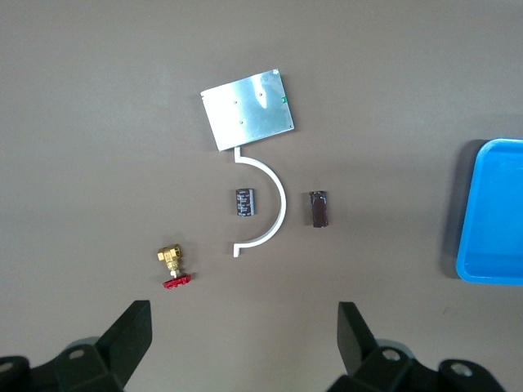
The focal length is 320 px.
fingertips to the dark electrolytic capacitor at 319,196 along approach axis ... 39.4 cm
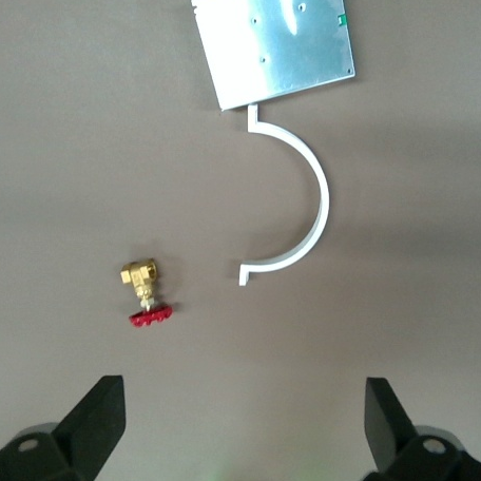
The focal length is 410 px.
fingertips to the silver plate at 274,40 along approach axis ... 22.6 cm
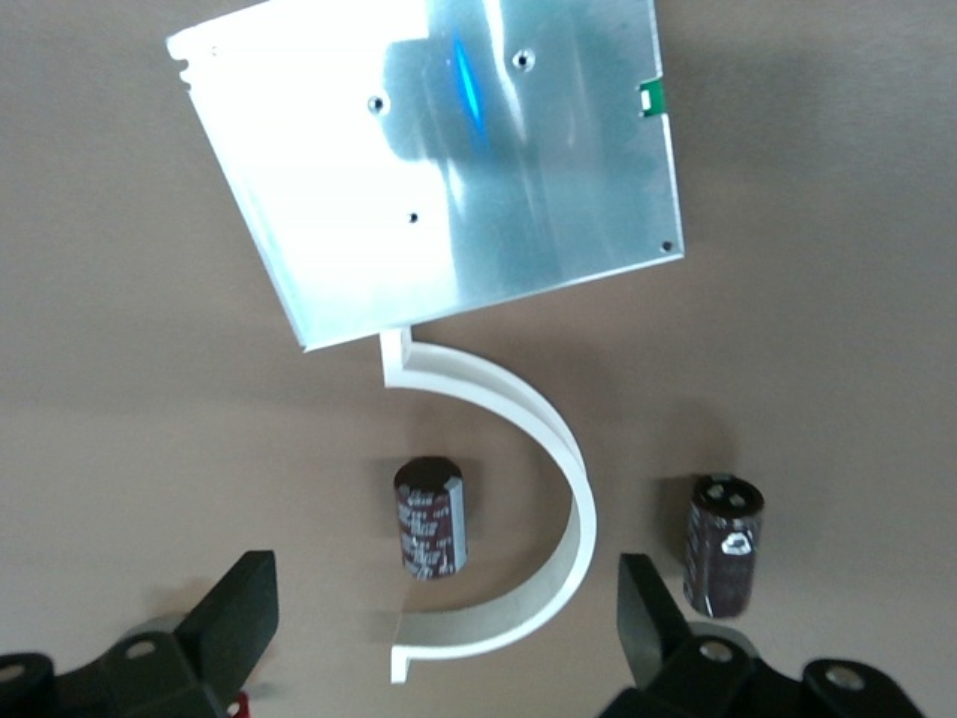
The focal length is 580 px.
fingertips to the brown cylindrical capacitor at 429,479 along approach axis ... 8.4 cm
